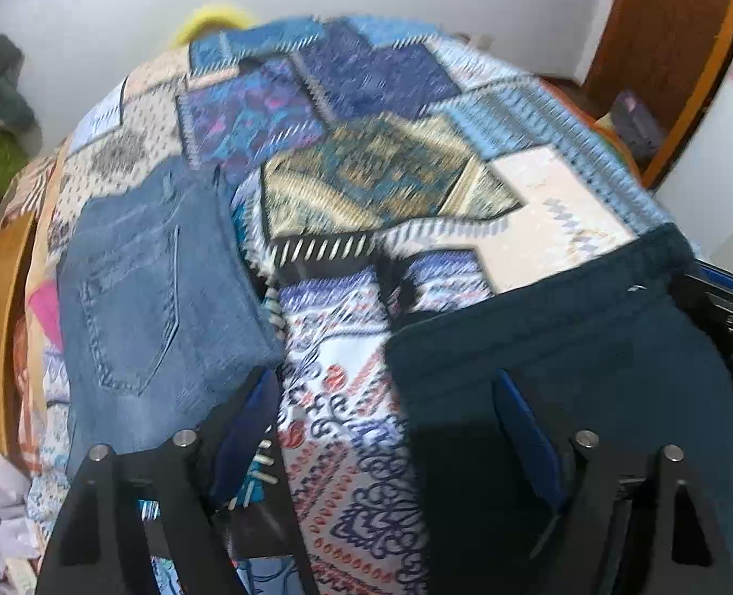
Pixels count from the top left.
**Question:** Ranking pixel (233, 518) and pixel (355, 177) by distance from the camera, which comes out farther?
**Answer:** Pixel (355, 177).

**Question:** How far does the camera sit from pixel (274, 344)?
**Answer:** 6.8 inches.

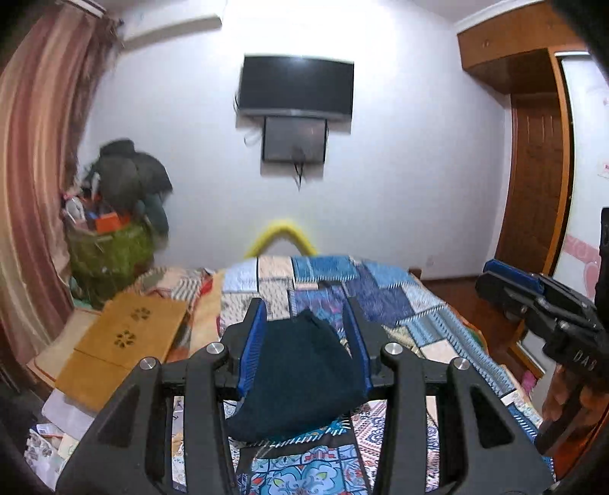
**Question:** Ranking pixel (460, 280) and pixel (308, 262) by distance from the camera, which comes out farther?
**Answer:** Pixel (460, 280).

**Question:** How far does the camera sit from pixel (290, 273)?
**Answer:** 33.7 inches.

